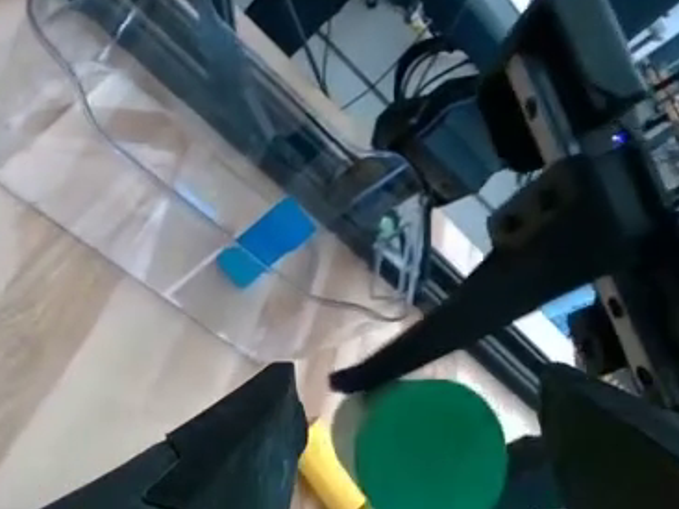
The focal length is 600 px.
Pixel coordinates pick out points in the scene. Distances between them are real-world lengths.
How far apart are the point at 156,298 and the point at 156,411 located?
0.237 ft

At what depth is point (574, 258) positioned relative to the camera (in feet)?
0.473

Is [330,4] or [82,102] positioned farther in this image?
[330,4]

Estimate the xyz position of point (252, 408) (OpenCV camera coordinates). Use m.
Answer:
(-0.012, 0.022, 0.085)

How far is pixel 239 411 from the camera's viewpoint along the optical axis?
0.084 m

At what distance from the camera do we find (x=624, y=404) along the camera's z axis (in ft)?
0.272

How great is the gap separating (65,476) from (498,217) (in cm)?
24.1

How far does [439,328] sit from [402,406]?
0.114 ft

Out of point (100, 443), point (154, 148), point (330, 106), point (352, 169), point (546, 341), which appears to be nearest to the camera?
point (100, 443)

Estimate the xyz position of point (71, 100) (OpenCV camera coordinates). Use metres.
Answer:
(-0.174, -0.099, 0.408)

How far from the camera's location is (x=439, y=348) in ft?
0.479

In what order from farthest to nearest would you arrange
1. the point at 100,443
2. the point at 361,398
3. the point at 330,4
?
the point at 330,4 → the point at 100,443 → the point at 361,398

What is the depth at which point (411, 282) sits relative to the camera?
55.5 cm

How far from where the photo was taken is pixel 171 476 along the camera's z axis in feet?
0.214

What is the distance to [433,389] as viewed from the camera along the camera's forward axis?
0.383 ft

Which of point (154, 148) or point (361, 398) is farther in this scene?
point (154, 148)

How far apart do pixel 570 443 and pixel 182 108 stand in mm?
443

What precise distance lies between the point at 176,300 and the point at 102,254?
0.169ft

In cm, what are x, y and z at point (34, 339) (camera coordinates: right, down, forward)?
(-15.4, 4.4, 31.1)

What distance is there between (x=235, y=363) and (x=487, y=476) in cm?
29.5

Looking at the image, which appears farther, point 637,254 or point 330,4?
point 330,4

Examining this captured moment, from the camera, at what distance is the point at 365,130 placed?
0.648 m

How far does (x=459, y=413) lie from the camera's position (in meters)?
0.117
